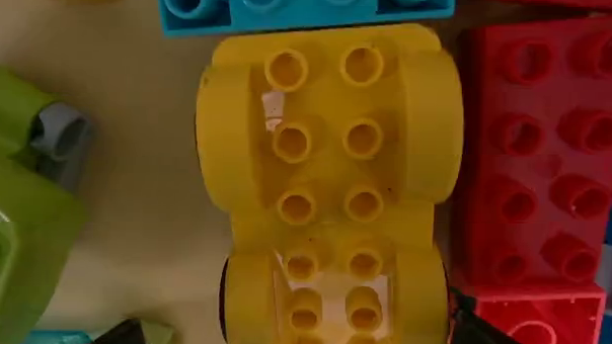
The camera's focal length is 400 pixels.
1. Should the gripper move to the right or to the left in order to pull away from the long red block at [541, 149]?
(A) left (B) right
A
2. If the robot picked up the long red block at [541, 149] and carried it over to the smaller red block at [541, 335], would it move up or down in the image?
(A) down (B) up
A
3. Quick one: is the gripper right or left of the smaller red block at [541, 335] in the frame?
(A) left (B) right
A
